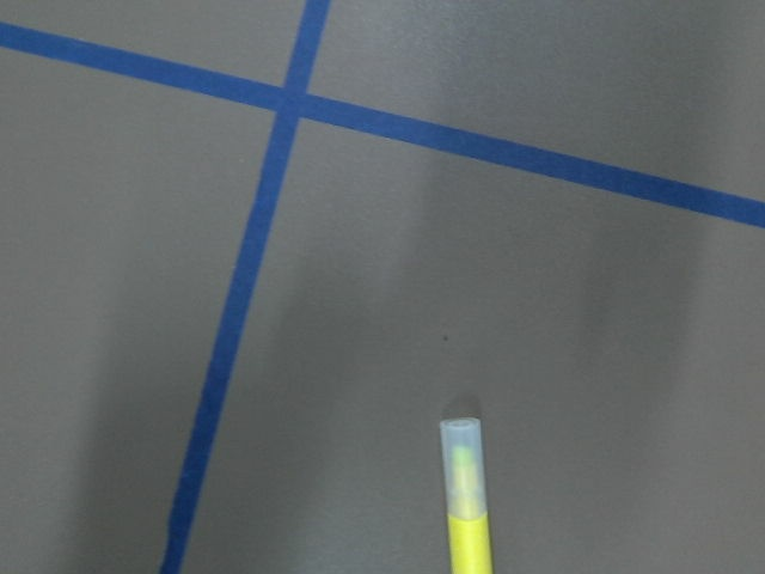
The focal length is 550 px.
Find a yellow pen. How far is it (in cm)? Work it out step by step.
Location: (460, 447)
Opposite edges: (447, 498), (484, 495)
Span in pixels = √((484 - 447)² + (498 - 495)²) = 37 px
Real span ≈ 1.5 cm
Depth = focal length × real span / span in pixels = 550 × 1.5 / 37 = 22.3 cm
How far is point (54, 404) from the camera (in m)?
0.23
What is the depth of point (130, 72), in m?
0.23
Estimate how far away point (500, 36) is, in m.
0.23
